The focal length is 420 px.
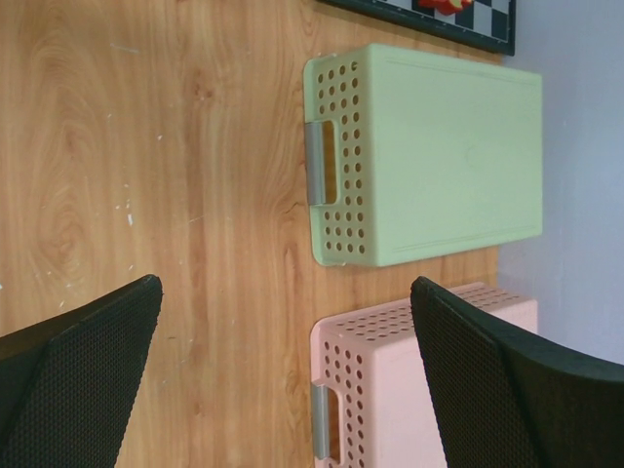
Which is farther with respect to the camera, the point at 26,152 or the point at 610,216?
the point at 610,216

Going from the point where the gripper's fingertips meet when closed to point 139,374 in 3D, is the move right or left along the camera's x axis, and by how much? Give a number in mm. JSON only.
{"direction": "left", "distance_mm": 44}

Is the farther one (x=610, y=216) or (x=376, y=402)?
(x=610, y=216)

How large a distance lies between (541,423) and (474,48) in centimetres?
57.5

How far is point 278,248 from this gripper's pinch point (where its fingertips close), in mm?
256

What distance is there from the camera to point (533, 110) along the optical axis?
0.479 metres

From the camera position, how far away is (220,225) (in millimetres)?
370

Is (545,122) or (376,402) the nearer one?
(376,402)

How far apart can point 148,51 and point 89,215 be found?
13.8cm

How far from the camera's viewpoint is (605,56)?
1.581 ft

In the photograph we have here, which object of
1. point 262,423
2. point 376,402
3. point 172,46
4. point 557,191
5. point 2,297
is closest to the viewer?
point 2,297

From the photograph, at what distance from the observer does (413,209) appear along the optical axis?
0.384m

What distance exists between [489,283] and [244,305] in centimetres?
37.8

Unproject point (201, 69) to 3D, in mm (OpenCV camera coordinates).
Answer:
(-94, -140, 352)

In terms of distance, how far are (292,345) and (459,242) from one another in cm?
19.6

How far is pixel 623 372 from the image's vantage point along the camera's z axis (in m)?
0.069

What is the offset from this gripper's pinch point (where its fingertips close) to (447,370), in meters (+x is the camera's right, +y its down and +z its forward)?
(0.046, 0.018, -0.035)

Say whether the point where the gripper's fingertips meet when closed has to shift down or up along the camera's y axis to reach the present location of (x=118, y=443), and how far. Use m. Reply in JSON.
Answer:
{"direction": "down", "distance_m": 0.041}

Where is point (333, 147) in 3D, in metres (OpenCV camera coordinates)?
(0.020, -0.080, 0.391)

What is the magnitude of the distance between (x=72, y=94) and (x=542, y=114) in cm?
48.5

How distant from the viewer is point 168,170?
13.46 inches

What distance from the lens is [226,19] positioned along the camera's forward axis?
361mm

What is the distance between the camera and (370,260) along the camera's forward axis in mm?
374

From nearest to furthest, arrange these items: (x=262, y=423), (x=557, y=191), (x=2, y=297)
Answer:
(x=2, y=297), (x=262, y=423), (x=557, y=191)

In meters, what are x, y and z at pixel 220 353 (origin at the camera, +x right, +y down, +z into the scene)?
(-0.083, 0.108, 0.377)

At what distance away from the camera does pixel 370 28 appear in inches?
17.75

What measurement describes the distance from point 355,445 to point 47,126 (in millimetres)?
377
